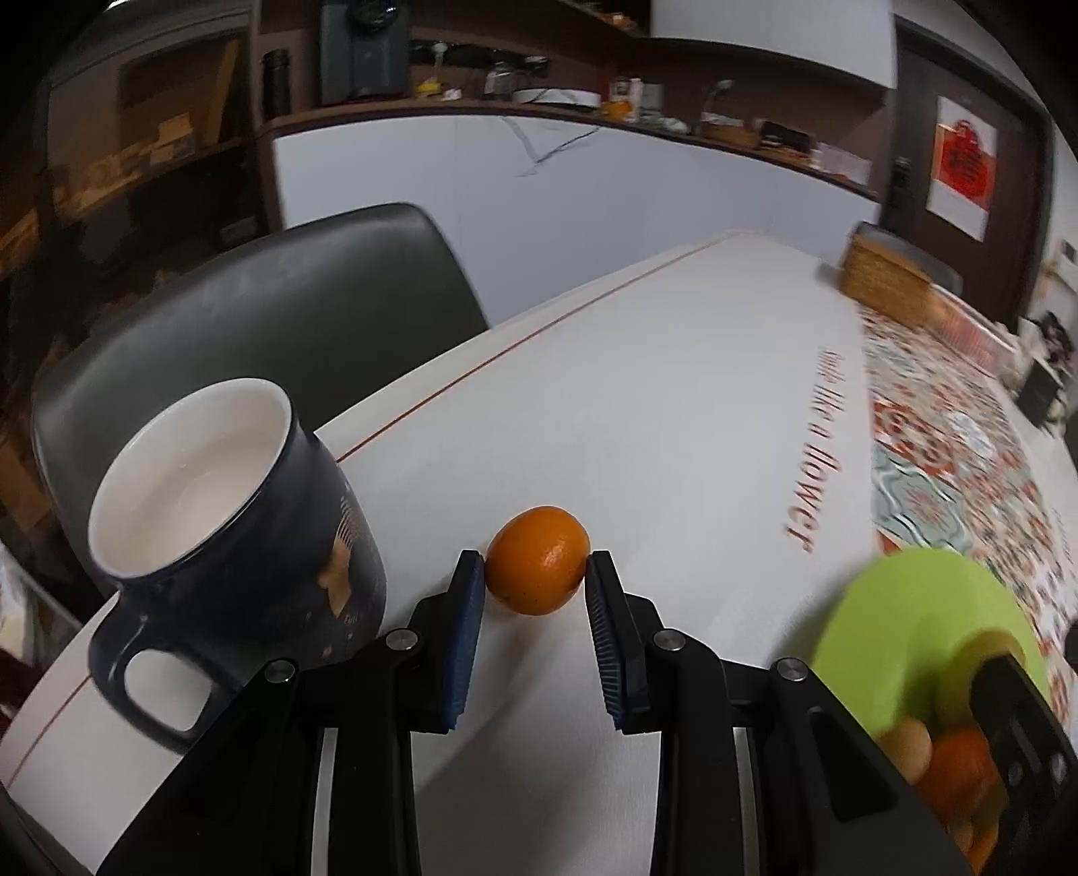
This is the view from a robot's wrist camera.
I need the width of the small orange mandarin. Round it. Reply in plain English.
Looks like 3 centimeters.

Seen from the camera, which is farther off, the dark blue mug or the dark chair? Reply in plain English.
Looks like the dark chair.

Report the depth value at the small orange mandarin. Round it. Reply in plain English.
The depth is 11 centimeters.

